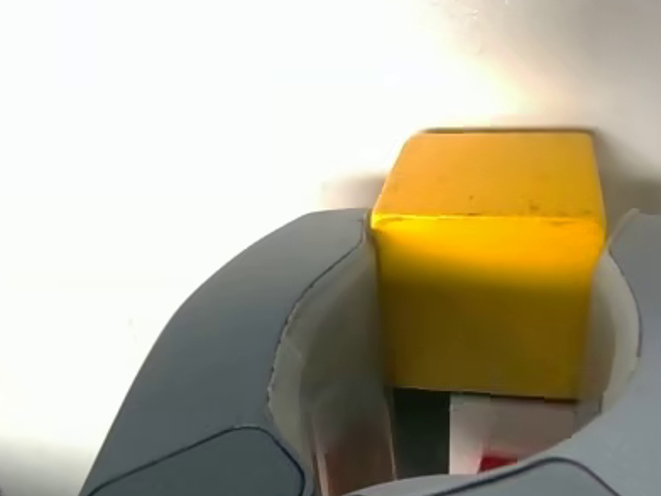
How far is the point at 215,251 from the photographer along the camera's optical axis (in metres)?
0.191

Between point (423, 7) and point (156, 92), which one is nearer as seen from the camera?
point (423, 7)

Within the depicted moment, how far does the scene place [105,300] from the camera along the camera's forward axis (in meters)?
0.210

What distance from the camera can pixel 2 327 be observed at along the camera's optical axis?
22.8cm

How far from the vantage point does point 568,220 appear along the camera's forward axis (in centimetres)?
10.4

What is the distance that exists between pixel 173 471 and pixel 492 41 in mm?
113

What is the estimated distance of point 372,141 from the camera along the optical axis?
162mm

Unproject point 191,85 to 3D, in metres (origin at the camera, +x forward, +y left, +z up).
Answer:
(0.166, 0.034, 0.040)

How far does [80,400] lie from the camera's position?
0.781 feet

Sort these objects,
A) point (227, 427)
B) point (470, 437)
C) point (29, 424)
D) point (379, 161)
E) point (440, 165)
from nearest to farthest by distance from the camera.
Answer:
point (227, 427) < point (440, 165) < point (379, 161) < point (470, 437) < point (29, 424)

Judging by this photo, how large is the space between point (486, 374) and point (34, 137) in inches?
5.43

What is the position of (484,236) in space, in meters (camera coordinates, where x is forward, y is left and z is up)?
(0.108, -0.026, 0.002)

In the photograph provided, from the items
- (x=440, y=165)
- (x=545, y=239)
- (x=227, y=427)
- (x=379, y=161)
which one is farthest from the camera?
(x=379, y=161)

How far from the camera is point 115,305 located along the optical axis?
21.0 cm

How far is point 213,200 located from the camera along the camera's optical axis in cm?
18.2

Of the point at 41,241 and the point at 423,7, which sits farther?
the point at 41,241

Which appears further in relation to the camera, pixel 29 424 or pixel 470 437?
pixel 29 424

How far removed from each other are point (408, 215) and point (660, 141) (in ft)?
0.237

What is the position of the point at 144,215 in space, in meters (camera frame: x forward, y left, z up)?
(0.190, 0.052, 0.009)

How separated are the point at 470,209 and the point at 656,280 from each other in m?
0.034

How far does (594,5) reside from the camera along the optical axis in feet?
0.442
